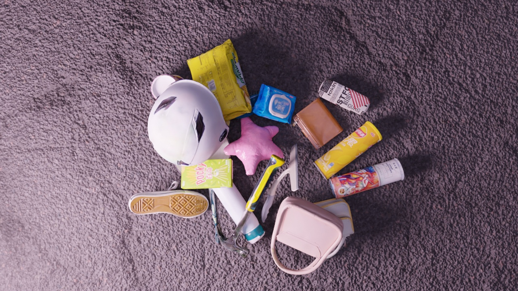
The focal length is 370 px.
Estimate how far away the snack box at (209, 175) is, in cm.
112.4
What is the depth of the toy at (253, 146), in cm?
113.4
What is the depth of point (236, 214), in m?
1.125
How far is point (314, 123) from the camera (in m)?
1.144
